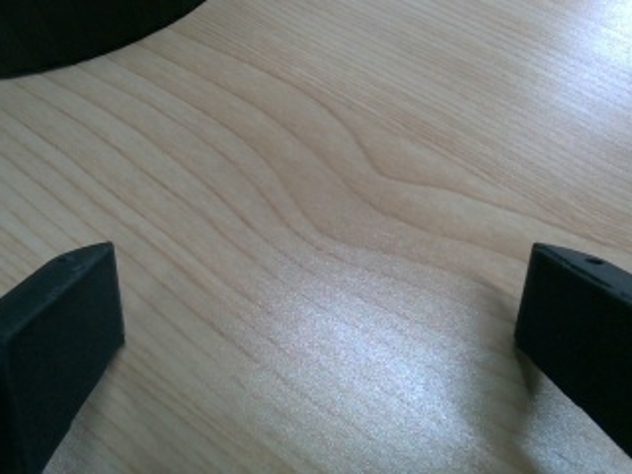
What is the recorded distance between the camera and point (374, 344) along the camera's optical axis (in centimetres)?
9.9

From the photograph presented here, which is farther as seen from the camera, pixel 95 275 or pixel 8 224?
pixel 8 224

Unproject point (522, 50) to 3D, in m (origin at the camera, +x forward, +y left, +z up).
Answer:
(0.147, -0.068, 0.062)

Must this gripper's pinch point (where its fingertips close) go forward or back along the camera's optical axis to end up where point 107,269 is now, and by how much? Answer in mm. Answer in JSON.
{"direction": "back", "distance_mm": 34}

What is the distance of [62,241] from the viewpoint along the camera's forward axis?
0.104 m

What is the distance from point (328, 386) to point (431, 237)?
0.150 ft

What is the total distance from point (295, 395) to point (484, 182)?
0.251ft

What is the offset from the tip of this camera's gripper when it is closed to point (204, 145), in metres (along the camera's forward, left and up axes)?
(0.008, 0.031, 0.035)

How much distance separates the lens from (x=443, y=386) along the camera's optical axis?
0.096 metres

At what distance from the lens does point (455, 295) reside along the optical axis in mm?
106

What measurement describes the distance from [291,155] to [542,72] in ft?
0.286

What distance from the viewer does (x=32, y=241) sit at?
0.104 m

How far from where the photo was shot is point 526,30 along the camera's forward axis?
15.2cm

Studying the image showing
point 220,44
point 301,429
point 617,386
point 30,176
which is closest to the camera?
point 617,386

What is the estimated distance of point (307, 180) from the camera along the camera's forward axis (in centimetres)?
11.8

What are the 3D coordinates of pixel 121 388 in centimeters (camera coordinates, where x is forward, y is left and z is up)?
(9.0, 4.3, -3.3)

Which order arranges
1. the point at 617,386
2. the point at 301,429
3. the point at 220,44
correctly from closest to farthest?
the point at 617,386 < the point at 301,429 < the point at 220,44

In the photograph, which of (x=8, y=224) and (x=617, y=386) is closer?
(x=617, y=386)

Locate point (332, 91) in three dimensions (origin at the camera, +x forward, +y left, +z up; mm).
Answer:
(134, -5, 45)

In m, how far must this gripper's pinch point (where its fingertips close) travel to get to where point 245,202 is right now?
0.025

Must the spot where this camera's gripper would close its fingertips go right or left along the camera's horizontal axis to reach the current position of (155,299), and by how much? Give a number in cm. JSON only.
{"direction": "left", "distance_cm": 3.8}

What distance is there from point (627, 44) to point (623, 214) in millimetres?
70

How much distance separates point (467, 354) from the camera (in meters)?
0.100

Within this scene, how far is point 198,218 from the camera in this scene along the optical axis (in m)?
0.110

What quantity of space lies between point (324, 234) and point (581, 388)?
0.061 meters

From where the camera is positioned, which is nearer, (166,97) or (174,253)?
(174,253)

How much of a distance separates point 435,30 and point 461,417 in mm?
123
